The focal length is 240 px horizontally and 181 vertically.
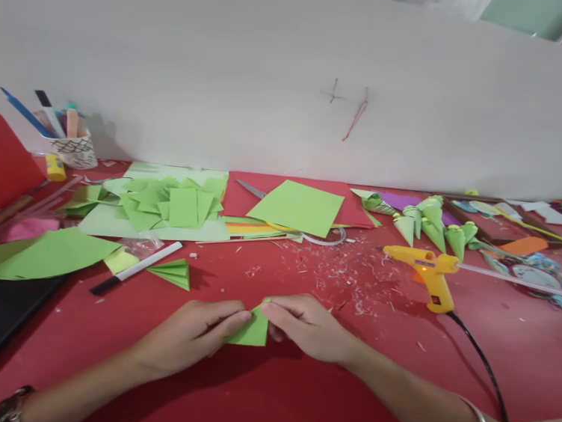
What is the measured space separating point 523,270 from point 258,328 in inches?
20.98

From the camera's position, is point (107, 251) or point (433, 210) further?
point (433, 210)

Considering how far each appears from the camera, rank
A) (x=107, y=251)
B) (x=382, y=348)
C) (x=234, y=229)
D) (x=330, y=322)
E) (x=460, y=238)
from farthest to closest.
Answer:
(x=460, y=238) > (x=234, y=229) > (x=107, y=251) > (x=382, y=348) > (x=330, y=322)

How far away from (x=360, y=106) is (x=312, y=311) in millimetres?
500

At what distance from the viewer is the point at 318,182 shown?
23.53 inches

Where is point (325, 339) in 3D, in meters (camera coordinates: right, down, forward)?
(0.038, 0.148, 0.199)

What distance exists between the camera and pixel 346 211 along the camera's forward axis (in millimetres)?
508

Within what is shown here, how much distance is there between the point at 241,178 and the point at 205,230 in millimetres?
225

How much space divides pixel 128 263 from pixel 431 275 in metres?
0.40

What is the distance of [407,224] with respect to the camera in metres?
0.48

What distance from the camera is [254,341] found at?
20.2 centimetres

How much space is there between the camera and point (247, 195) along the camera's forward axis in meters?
0.49

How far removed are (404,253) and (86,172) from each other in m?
0.62

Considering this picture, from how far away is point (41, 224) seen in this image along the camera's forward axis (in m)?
0.32

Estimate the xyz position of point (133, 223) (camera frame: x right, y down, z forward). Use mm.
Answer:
(-223, 26, 349)

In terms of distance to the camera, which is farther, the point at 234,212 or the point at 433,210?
the point at 433,210

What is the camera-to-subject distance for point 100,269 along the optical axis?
0.28m

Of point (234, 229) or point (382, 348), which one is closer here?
point (382, 348)

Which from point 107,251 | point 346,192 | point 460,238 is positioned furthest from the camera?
point 346,192

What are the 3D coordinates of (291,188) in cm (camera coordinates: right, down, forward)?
(2.3, -6.8, 53.2)

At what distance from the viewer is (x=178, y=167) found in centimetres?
54.7

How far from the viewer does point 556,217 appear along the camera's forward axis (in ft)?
2.38

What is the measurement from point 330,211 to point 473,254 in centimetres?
31.0
